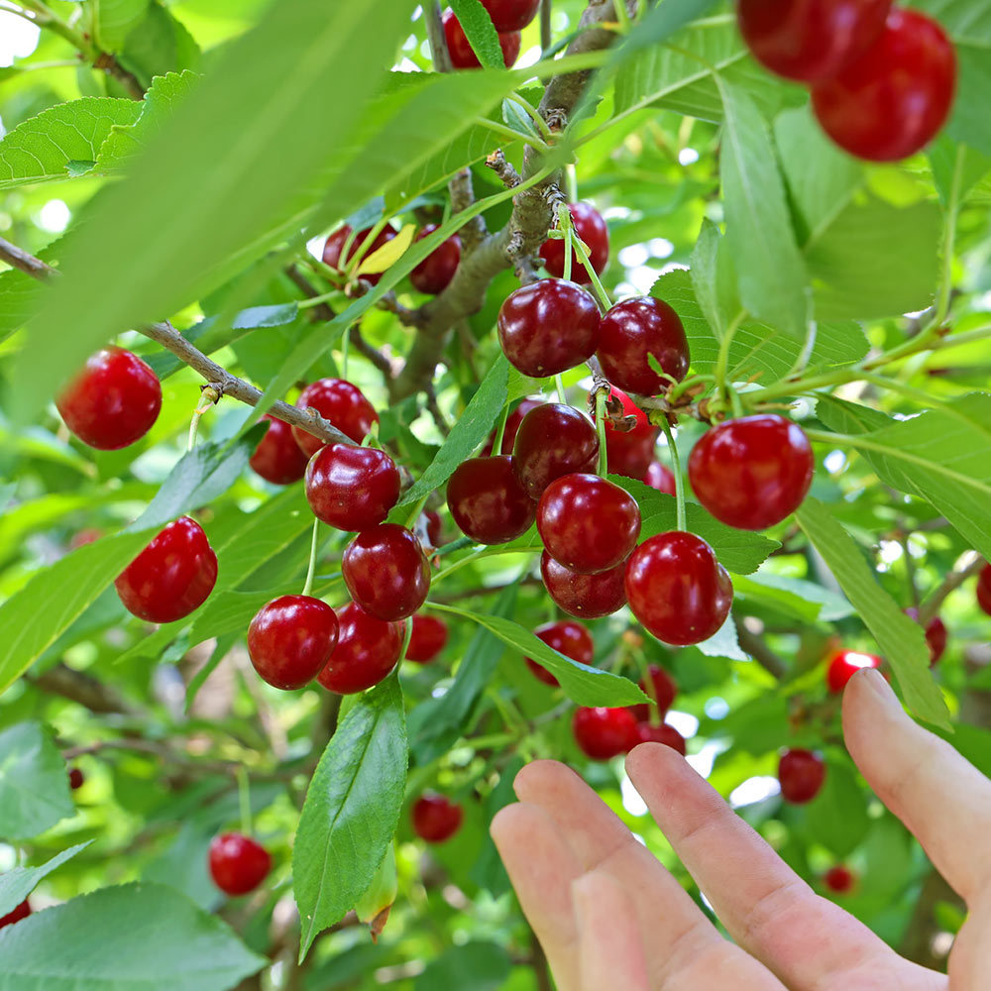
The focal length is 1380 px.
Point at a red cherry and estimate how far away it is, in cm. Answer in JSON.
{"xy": [891, 90], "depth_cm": 17.5}
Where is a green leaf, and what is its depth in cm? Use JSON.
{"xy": [350, 811], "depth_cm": 28.1}
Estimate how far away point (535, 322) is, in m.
0.25
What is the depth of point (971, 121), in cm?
18.9
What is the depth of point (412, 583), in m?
0.27
